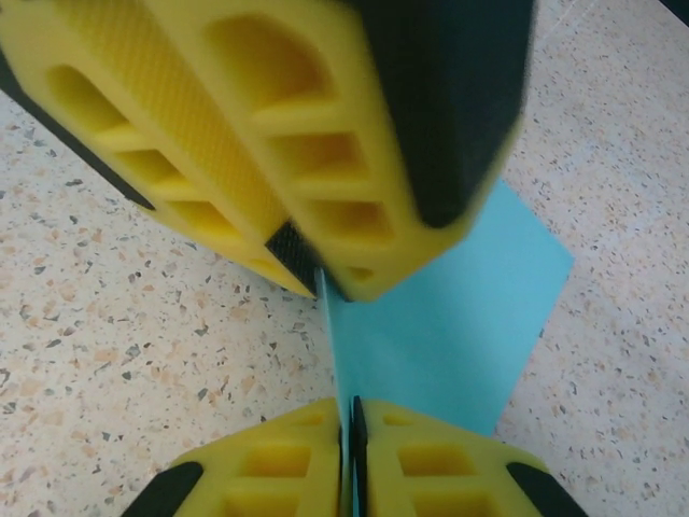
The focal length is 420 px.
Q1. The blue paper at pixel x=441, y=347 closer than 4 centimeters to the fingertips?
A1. no

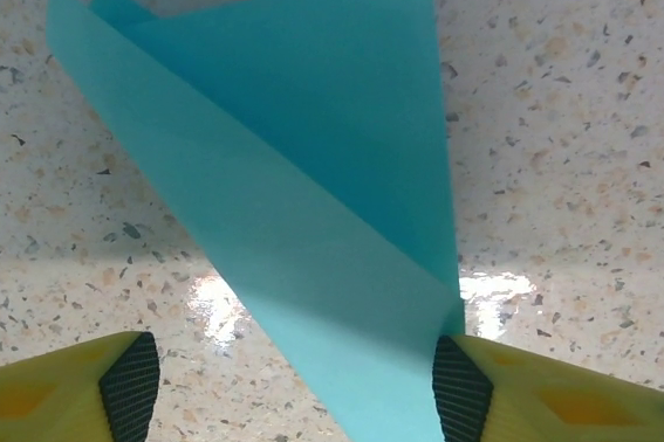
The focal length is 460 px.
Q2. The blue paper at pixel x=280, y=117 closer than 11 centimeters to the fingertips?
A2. yes

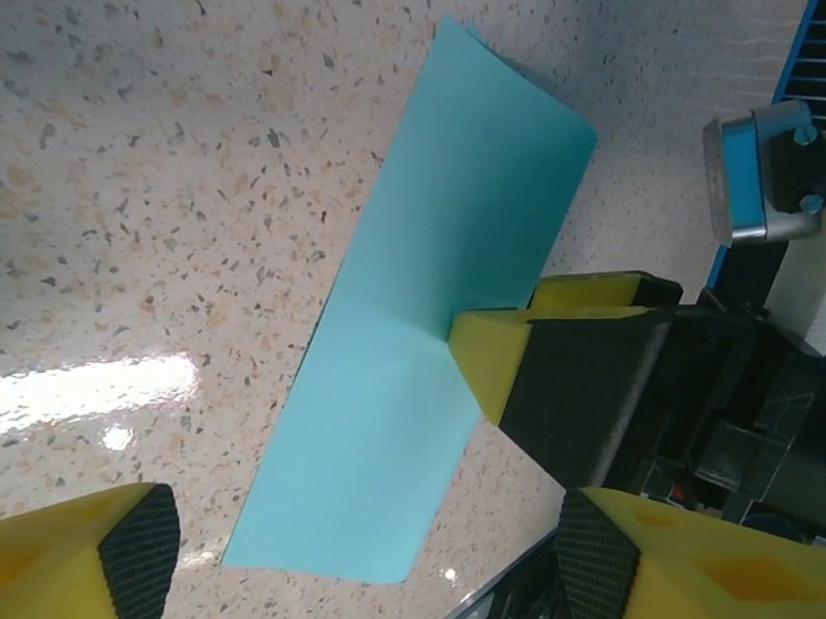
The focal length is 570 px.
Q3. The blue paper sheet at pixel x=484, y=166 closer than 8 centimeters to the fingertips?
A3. no

